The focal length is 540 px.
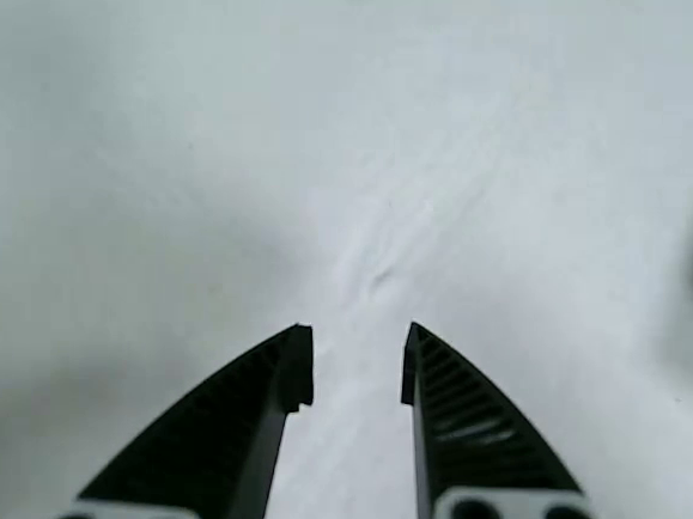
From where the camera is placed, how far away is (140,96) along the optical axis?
201 mm

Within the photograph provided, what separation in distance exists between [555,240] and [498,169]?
0.120ft

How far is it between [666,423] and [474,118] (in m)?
0.14

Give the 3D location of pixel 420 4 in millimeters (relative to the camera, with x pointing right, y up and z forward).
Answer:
(33, 115, 247)

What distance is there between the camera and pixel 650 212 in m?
0.23

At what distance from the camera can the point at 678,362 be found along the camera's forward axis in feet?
0.68

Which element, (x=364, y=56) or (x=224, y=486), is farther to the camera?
(x=364, y=56)

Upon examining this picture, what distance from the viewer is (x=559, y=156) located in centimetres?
23.2

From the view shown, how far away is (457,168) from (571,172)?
5.1 centimetres

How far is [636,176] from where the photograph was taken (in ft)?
0.78

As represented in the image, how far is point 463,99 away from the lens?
0.759 feet

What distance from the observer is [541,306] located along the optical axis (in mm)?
204

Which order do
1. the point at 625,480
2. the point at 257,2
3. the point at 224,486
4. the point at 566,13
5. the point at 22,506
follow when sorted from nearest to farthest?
the point at 224,486
the point at 22,506
the point at 625,480
the point at 257,2
the point at 566,13

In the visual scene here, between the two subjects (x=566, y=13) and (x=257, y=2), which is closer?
(x=257, y=2)

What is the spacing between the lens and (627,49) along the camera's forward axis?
10.61 inches

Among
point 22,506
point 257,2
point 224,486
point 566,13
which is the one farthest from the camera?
point 566,13

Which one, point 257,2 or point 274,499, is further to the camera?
point 257,2

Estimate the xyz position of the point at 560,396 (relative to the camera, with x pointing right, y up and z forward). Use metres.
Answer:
(0.076, -0.049, 0.193)

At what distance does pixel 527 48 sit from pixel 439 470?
8.83 inches

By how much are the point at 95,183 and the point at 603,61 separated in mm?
234

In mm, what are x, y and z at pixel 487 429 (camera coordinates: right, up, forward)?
(24, -30, 94)

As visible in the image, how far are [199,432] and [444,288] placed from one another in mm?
121

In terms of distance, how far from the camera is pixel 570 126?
24.0cm
